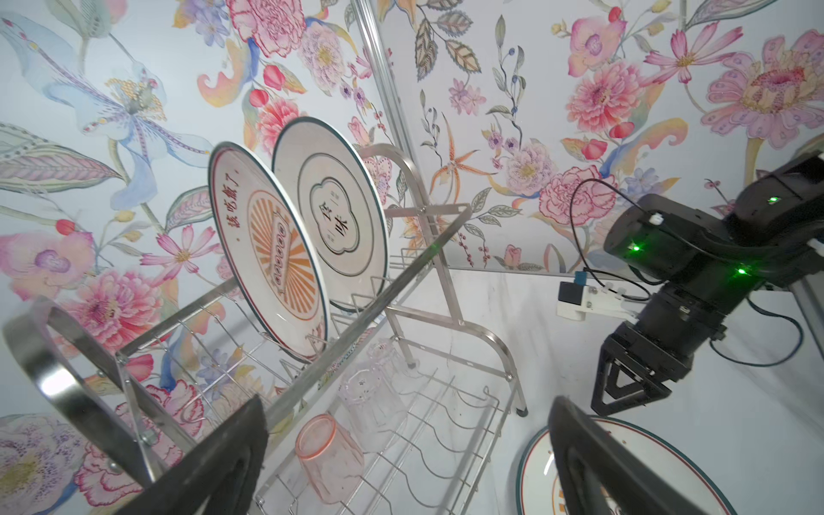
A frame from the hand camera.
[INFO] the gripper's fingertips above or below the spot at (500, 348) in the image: below
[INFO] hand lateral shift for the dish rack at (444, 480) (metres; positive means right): 0.05
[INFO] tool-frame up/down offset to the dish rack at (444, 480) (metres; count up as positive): -0.36
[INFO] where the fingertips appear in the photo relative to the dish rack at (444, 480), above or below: above
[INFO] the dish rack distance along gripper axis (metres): 0.16
